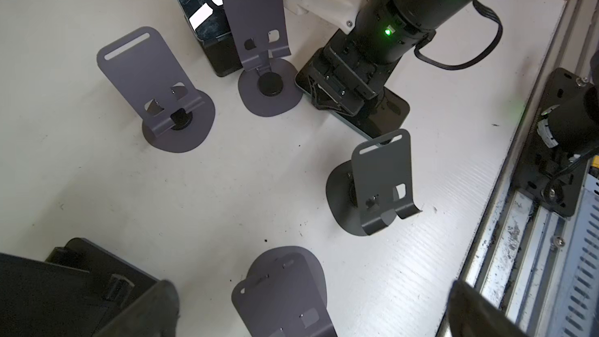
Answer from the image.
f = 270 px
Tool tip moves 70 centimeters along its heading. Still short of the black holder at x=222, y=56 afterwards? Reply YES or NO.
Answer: NO.
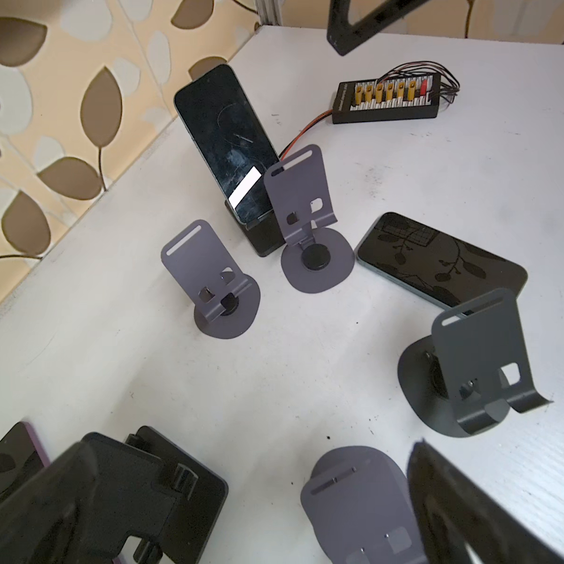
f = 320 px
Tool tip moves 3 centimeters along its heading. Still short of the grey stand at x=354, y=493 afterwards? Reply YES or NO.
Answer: YES.
